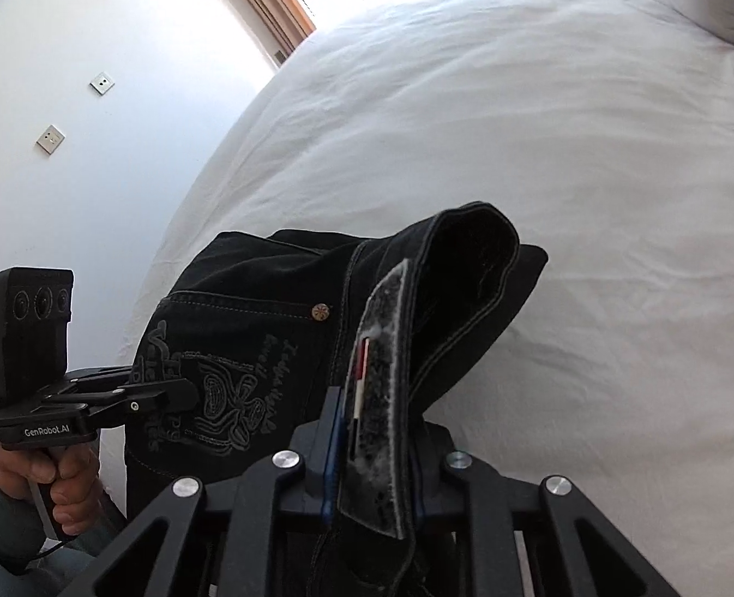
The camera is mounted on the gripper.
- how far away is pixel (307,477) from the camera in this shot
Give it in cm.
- 7.7 centimeters
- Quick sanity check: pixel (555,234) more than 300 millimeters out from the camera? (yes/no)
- no
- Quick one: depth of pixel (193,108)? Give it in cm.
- 118.4 centimeters
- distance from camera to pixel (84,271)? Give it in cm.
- 77.7 centimeters
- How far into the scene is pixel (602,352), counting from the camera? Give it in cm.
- 12.7 centimeters
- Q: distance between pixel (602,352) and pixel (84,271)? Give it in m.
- 1.199 meters
